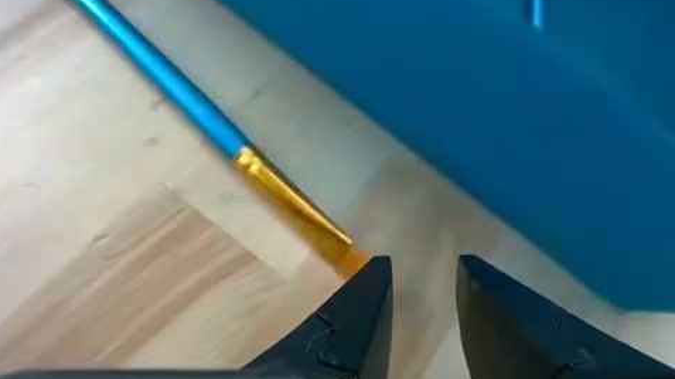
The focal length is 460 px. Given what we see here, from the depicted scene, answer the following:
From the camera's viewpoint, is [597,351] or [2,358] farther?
[2,358]

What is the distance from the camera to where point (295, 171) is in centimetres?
13.5

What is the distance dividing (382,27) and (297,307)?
74mm

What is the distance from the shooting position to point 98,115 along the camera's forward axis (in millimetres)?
130

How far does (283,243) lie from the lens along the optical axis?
12.7 centimetres

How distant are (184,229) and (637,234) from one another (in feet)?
0.372

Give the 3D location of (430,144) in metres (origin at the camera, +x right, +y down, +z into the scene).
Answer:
(0.028, -0.013, 0.134)

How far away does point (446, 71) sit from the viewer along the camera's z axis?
104 mm

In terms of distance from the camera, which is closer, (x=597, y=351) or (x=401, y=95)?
(x=597, y=351)

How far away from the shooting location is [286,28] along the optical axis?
0.446 ft

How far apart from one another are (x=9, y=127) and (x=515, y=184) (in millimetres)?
132

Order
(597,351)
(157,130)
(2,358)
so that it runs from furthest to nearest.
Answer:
(157,130) → (2,358) → (597,351)

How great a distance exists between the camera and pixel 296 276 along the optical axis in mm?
125

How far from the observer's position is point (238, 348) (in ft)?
0.382

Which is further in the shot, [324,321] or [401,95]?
[401,95]

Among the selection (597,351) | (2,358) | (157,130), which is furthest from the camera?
(157,130)

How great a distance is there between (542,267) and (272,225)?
85 millimetres

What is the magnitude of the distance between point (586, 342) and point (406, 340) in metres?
0.069

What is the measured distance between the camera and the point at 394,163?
14.2cm

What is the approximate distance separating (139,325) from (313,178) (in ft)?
0.190

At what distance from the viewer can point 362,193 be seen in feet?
0.450

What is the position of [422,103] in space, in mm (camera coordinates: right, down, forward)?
(23, -23, 121)

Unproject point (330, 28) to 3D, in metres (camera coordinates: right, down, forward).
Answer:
(-0.002, -0.042, 0.122)
